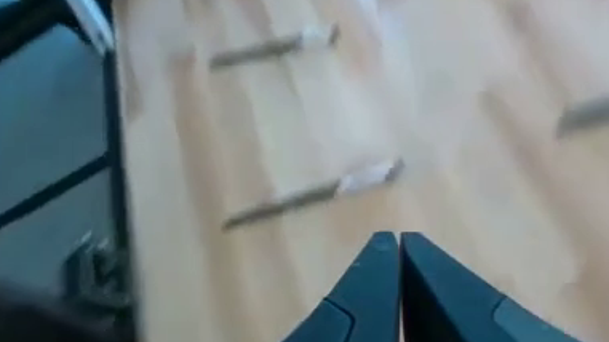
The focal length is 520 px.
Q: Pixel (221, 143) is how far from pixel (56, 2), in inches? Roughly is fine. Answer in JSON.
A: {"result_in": 15}
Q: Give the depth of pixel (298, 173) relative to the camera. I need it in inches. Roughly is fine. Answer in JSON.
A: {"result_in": 17}
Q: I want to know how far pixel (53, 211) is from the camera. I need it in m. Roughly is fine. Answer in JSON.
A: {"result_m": 1.88}
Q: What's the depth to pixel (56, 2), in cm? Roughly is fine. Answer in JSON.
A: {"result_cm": 71}
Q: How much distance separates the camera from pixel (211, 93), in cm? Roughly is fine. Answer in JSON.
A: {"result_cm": 52}
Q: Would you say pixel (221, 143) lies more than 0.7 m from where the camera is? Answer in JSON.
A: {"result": false}
